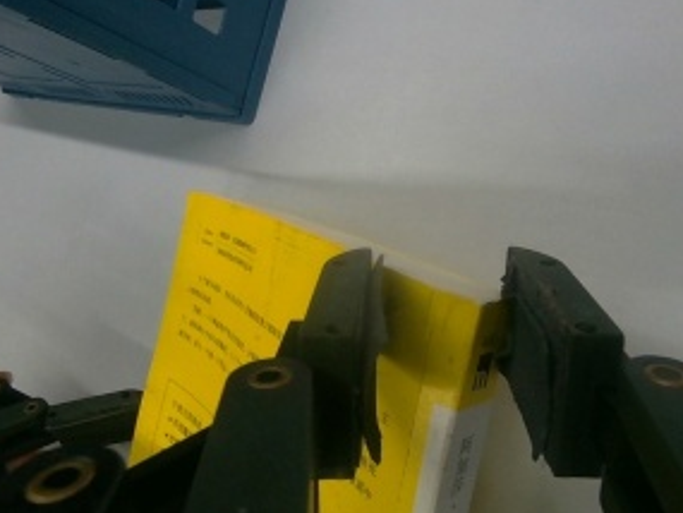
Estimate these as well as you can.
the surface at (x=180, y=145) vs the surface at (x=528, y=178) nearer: The surface at (x=528, y=178).
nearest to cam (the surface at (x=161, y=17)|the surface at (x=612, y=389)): The surface at (x=612, y=389).
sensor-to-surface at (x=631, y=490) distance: 6.2 cm.
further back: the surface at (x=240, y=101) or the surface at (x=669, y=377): The surface at (x=240, y=101).
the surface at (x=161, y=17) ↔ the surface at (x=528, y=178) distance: 13.2 cm.
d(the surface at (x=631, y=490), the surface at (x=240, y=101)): 19.1 cm.
